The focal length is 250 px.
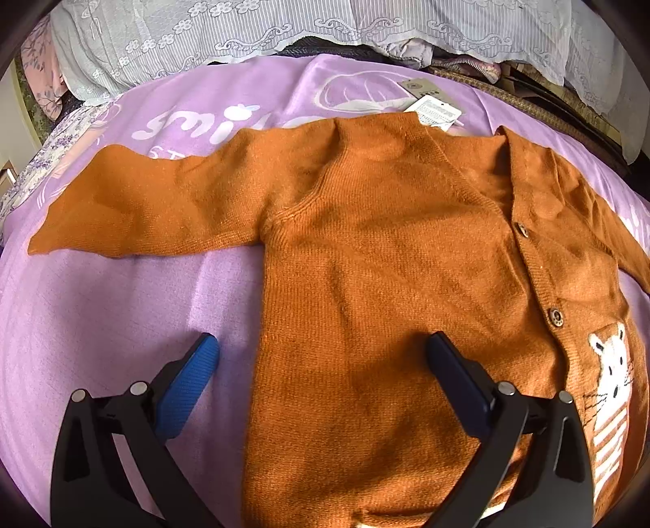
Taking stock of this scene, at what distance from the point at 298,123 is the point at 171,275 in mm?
179

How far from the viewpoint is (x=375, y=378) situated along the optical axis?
88 millimetres

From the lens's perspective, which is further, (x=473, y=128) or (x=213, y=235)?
(x=473, y=128)

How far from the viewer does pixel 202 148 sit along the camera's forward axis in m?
0.188

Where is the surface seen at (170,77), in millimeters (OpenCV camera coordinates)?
(-310, -384, 323)

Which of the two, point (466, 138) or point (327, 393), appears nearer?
point (327, 393)

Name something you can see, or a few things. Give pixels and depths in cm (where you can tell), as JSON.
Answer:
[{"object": "floral cloth", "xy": [48, 154]}, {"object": "purple blanket", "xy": [101, 325]}, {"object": "orange knitted cardigan", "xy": [386, 264], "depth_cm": 11.6}]

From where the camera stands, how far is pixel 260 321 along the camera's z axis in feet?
0.344

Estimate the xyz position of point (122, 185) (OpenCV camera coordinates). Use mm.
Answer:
(-144, -58, 130)

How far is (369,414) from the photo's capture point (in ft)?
0.264

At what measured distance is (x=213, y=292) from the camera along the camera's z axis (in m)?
0.114

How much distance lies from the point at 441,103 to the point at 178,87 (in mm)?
383

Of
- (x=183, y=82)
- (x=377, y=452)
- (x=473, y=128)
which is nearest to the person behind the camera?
(x=377, y=452)

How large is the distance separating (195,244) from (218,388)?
76 mm

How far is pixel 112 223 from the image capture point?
0.124 m

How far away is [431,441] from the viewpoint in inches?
2.86

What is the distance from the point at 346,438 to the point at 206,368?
6.1cm

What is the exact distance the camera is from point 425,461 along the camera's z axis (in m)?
0.068
